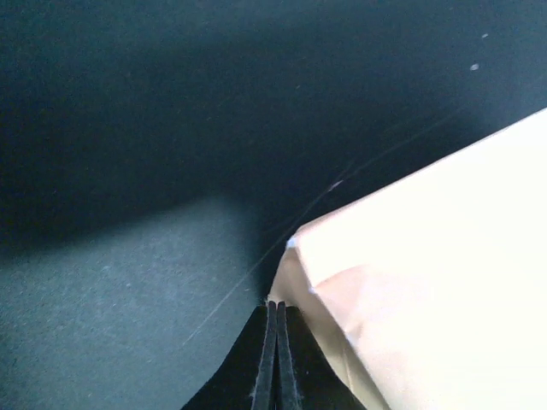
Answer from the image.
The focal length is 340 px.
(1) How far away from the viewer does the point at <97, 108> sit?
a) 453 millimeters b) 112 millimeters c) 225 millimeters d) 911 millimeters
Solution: b
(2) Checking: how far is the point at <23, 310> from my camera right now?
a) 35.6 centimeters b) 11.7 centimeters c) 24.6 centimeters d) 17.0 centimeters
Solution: b
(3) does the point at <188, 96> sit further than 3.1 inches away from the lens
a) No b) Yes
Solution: b
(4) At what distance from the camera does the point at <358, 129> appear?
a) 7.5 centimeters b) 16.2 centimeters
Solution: b
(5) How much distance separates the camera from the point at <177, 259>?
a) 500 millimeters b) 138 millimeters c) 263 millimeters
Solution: b
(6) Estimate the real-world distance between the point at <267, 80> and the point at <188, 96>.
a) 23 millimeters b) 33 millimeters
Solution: b
